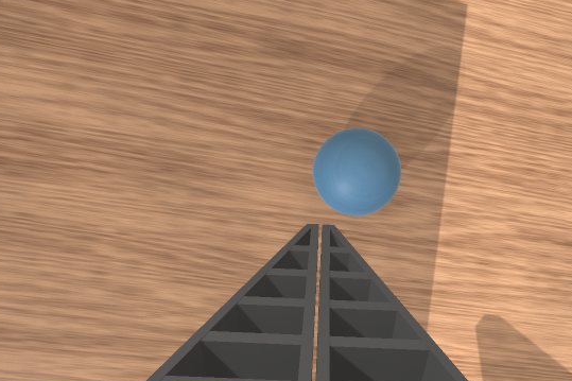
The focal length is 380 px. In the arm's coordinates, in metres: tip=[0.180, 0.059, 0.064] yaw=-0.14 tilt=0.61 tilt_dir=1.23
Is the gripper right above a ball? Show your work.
Ball: at (357, 171)
Where the gripper would land, going straight down: (292, 223)
Offset right in the image ~ 0.032 m
Offset up in the image ~ 0.034 m
Image right, in the arm's axes = (cos(yaw), sin(yaw)) = (cos(-0.14), sin(-0.14)) = (0.990, -0.140)
Image up, in the arm's axes = (-sin(yaw), cos(yaw)) = (0.140, 0.990)
Move = offset right * image right + offset up * image up = 0.032 * (0.990, -0.140) + 0.034 * (0.140, 0.990) = (0.036, 0.029) m
Goal = tip + move = (0.180, 0.059) + (0.036, 0.029) = (0.216, 0.088) m
Distance to move = sqrt(0.036**2 + 0.029**2) = 0.046 m
Lined up (within 0.02 m)? 0.046 >= 0.02, so no
